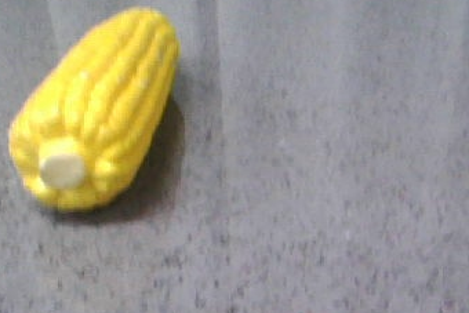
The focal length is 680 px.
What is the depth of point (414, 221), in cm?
26.7
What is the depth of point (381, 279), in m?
0.236
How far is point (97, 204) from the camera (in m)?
0.274
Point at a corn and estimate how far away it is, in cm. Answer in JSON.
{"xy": [98, 110], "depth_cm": 24.9}
